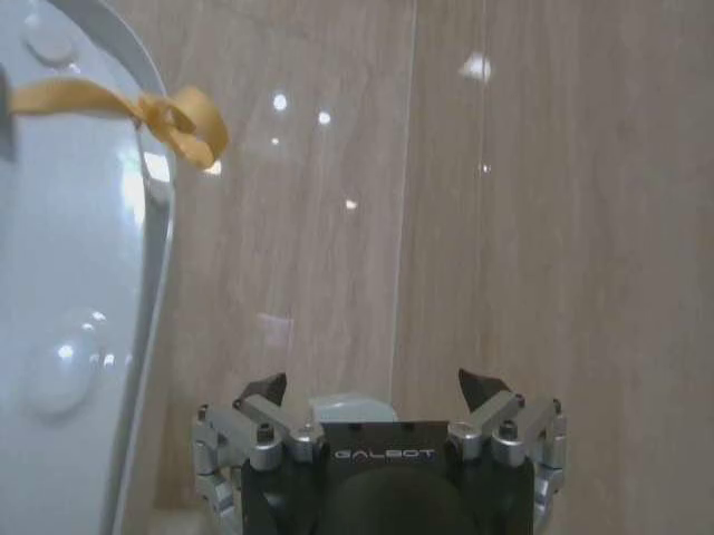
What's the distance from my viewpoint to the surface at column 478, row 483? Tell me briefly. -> Depth: 11.2 cm.
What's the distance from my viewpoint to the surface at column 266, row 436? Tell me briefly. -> Depth: 12.2 cm.
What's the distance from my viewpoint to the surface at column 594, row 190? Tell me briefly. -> Depth: 28.5 cm.
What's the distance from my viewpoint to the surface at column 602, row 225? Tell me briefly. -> Depth: 27.3 cm.
